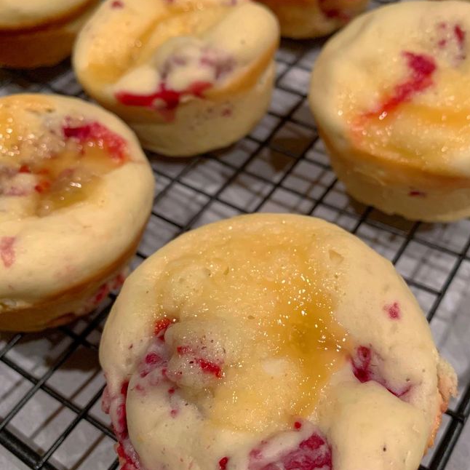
I want to know how far the raspberry muffin near (x=269, y=383) is from the camera. [inches] No need to be exact.
Answer:
7 in
